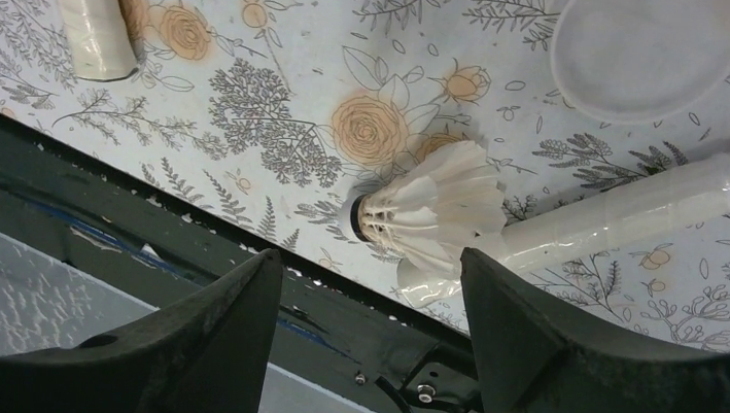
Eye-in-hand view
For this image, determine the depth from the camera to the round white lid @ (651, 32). Approximately 167 mm.
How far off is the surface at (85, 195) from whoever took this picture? Approximately 326 mm.
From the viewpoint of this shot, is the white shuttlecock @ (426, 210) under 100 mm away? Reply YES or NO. NO.
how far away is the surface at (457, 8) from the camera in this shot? Approximately 183 mm.
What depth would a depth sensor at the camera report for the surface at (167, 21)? Approximately 225 mm.
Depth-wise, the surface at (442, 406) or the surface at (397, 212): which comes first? The surface at (397, 212).
